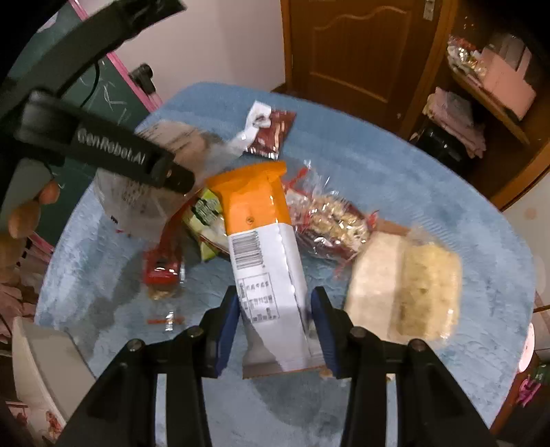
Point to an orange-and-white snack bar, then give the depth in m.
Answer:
(261, 248), 0.112 m

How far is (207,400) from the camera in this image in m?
0.126

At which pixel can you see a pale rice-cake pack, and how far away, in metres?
(413, 289), 0.120 metres

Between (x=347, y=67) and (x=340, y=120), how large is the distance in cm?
113.5

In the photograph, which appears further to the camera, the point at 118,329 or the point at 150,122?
the point at 150,122

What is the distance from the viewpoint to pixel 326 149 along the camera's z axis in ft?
0.655

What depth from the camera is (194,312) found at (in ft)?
0.503

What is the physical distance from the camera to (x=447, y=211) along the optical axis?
16.5 cm

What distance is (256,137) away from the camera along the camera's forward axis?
0.198 m

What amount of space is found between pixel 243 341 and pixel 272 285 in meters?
0.069

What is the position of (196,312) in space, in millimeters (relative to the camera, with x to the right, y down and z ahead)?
(-64, 61, 153)

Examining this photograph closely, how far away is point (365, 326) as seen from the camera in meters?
0.129

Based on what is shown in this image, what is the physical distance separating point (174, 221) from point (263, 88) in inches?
52.67

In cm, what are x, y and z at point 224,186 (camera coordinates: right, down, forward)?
(-3.1, -3.1, 12.2)

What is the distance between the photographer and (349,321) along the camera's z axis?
0.269 feet

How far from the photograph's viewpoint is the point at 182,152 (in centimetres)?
13.7

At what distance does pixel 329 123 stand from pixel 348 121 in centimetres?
2.7

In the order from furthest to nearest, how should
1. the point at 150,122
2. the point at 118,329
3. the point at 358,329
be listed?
1. the point at 150,122
2. the point at 118,329
3. the point at 358,329

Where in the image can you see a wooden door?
(354,52)
